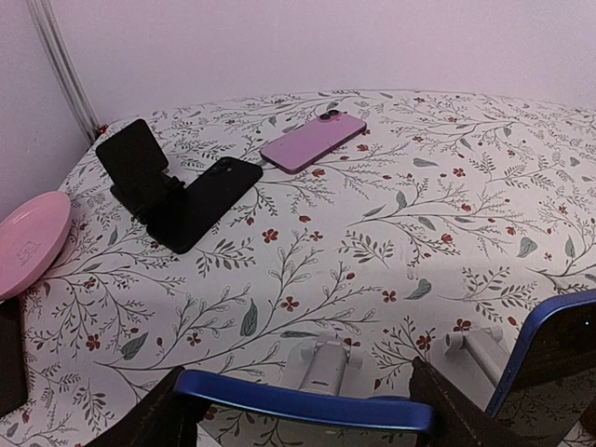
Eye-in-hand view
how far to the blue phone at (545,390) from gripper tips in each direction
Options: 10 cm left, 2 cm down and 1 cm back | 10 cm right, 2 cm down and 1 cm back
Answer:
10 cm right, 2 cm down and 1 cm back
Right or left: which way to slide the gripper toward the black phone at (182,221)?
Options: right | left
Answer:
left
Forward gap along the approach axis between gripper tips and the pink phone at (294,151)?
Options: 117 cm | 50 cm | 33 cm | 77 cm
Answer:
33 cm
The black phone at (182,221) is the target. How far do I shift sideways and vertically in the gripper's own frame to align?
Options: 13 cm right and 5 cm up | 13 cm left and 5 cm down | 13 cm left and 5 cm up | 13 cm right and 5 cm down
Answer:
13 cm left and 5 cm down
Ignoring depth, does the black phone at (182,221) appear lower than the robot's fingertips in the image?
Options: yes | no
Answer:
no
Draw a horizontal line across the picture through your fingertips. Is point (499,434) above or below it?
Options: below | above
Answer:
below
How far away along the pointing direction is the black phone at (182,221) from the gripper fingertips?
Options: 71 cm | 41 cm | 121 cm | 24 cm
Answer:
24 cm
